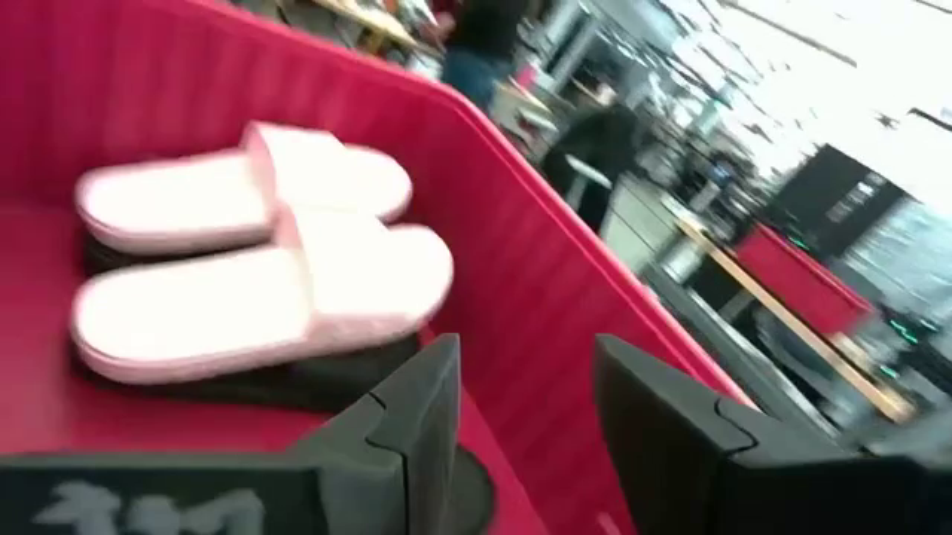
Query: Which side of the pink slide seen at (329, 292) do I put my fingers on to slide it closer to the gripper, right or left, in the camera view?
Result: Left.
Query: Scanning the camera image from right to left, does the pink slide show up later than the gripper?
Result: Yes.
